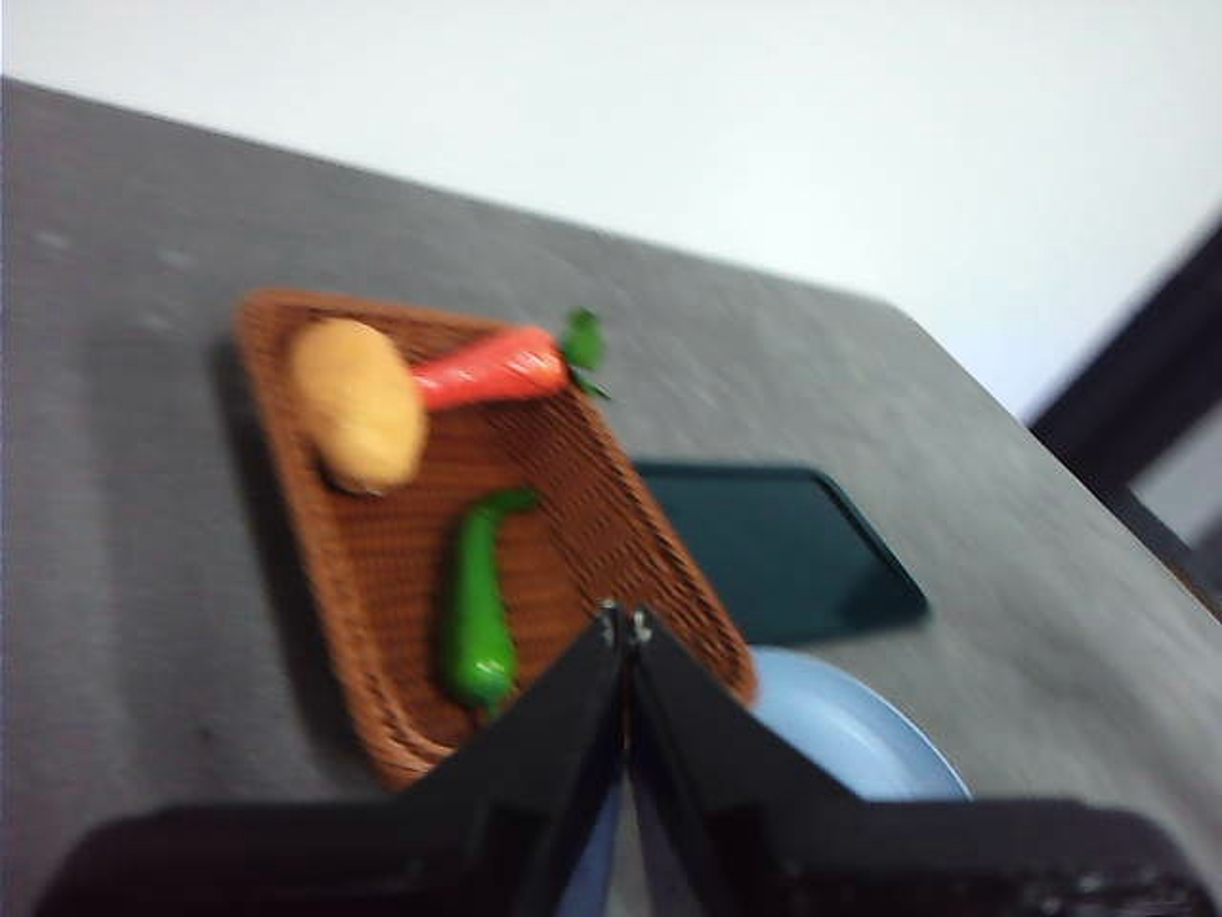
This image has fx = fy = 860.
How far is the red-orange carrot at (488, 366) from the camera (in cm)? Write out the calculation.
Real size ≈ 3.6 cm
Endpoints: (480, 340), (499, 398)
Size in the image = √((499 − 480)² + (398 − 340)²) = 61 px
Depth = focal length × real size / size in the image = 860 × 3.6 / 61 = 50.8 cm
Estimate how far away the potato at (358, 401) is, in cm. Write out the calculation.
Real size ≈ 8.9 cm
Endpoints: (325, 320), (394, 486)
Size in the image = √((394 − 325)² + (486 − 320)²) = 180 px
Depth = focal length × real size / size in the image = 860 × 8.9 / 180 = 42.5 cm
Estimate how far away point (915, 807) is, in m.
0.057
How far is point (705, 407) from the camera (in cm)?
72.3
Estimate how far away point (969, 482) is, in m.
0.874
